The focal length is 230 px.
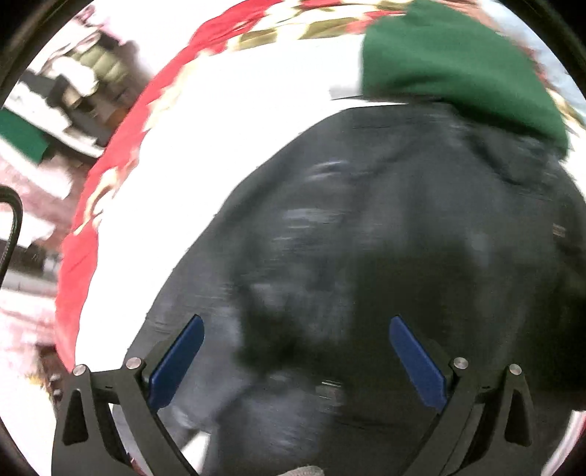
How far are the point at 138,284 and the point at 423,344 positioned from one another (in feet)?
0.986

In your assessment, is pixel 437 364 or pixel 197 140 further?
pixel 197 140

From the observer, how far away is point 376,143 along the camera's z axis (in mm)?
189

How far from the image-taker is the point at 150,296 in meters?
0.223

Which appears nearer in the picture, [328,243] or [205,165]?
[328,243]

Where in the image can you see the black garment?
(386,238)

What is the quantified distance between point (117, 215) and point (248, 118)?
271 mm

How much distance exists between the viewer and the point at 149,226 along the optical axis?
25.9 cm

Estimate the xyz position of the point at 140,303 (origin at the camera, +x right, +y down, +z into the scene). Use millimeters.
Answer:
(-192, 79, 226)

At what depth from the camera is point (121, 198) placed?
12.24 inches

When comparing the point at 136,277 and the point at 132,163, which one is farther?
the point at 132,163

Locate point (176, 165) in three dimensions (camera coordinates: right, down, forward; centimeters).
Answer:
(-16.6, -10.4, 27.8)

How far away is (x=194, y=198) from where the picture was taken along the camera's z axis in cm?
24.5

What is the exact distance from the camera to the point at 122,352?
21.4 cm

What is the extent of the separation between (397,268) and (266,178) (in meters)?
0.142

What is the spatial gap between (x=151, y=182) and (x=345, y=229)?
0.295 m

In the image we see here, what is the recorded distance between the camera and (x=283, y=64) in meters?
0.295

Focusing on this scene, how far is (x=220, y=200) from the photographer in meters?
0.230
